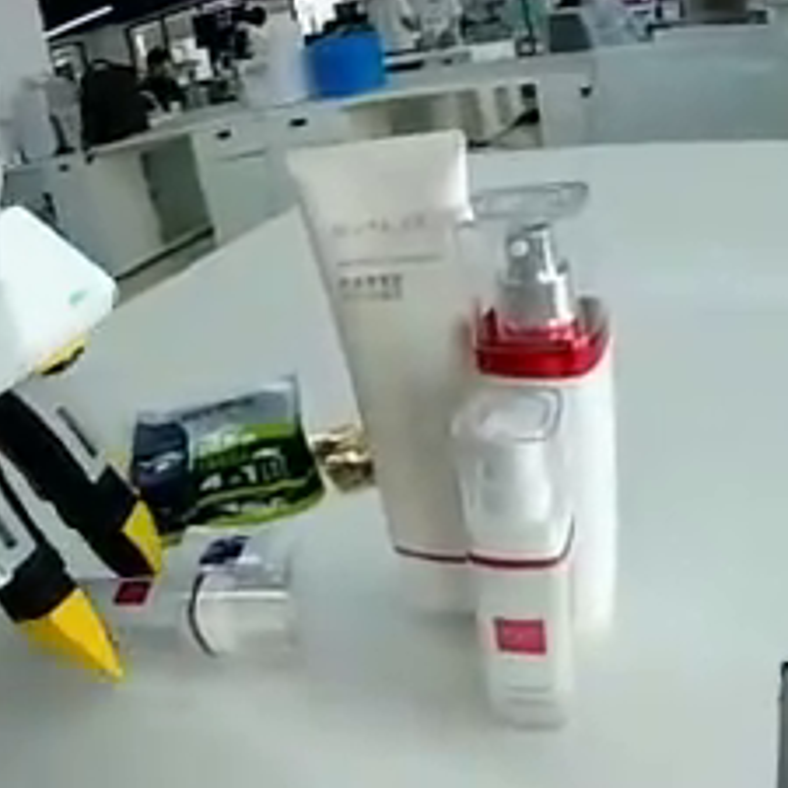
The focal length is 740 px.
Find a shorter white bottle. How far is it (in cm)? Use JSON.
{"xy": [516, 485], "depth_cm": 18.5}
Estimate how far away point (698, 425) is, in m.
0.362
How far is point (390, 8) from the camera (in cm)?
493.1
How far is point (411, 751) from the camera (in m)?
0.227
